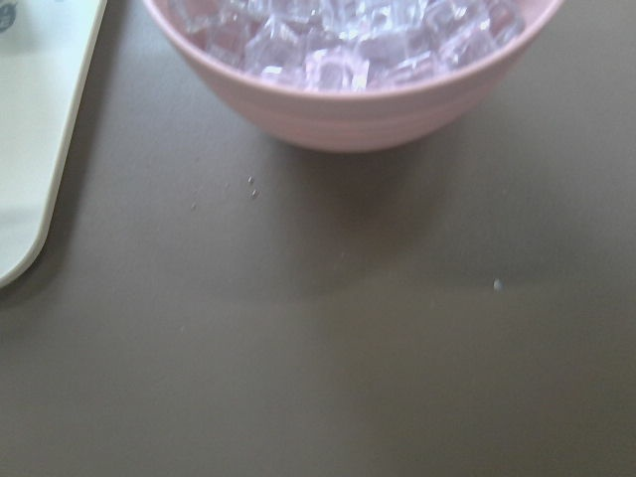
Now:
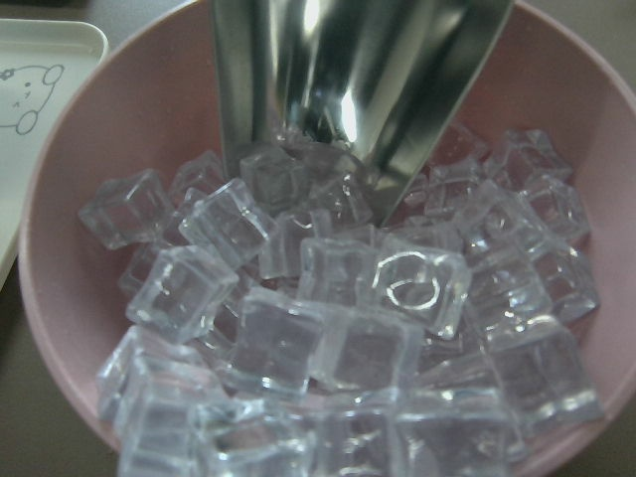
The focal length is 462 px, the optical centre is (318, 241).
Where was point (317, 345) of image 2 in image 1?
out of view
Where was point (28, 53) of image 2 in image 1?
out of view
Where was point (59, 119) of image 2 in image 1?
out of view
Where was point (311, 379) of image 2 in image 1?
out of view
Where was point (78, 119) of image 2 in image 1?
out of view
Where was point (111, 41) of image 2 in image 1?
out of view
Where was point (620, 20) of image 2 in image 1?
out of view
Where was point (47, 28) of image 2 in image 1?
out of view
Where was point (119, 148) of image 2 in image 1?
out of view
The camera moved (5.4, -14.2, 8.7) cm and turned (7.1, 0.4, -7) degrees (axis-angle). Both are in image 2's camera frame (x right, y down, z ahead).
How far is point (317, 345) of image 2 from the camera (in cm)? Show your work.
Match in image 1: out of view, so can't triangulate
Depth ≈ 14.9 cm
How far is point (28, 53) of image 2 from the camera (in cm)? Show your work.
Match in image 1: out of view, so can't triangulate
Depth ≈ 32.0 cm
